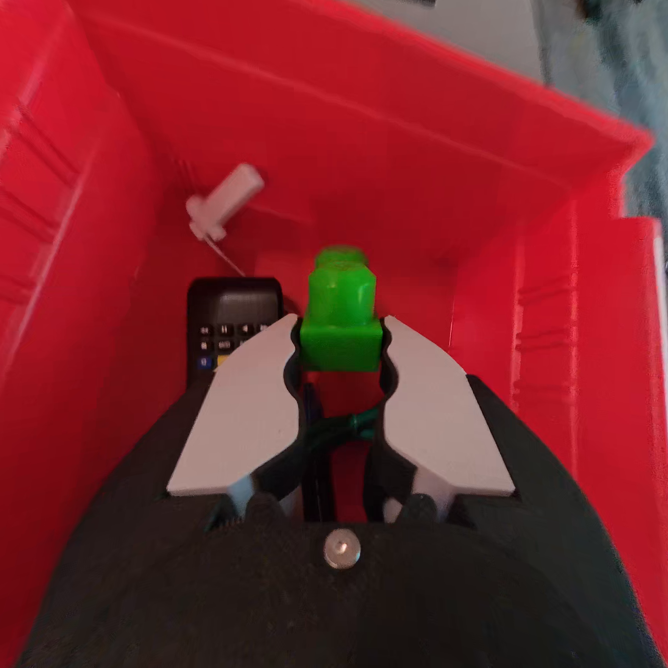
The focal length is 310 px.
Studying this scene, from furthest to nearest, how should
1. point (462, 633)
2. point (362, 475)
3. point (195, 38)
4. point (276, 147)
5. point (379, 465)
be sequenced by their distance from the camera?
1. point (362, 475)
2. point (276, 147)
3. point (195, 38)
4. point (379, 465)
5. point (462, 633)

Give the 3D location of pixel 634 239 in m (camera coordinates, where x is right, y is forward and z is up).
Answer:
(0.107, 0.106, 0.033)

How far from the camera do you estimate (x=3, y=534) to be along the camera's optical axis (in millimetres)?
113

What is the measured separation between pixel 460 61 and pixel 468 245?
0.325 ft

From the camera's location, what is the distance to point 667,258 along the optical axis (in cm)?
124.0

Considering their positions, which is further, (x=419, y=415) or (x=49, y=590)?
(x=419, y=415)

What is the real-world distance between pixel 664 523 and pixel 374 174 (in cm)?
16.3

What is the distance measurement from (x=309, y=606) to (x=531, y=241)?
168 millimetres

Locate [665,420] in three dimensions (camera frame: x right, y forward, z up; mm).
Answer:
(101, 89, -26)

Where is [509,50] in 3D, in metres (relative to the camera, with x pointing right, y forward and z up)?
(0.148, 0.256, 0.239)

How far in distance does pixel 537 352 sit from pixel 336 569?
127mm

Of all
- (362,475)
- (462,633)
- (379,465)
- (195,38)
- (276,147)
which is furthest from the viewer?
(362,475)

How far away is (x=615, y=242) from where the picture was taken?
0.112 m

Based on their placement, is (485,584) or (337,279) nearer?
(485,584)

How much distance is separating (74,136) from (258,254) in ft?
0.282

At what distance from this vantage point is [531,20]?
0.881 feet

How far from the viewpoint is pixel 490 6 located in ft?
0.858

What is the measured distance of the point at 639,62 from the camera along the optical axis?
1.435 meters

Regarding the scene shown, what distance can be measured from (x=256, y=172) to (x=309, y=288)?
74mm

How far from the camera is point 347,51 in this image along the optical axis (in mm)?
102

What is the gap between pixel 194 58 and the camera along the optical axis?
0.365ft

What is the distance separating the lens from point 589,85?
133.6 centimetres

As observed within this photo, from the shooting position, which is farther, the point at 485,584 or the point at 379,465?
the point at 379,465
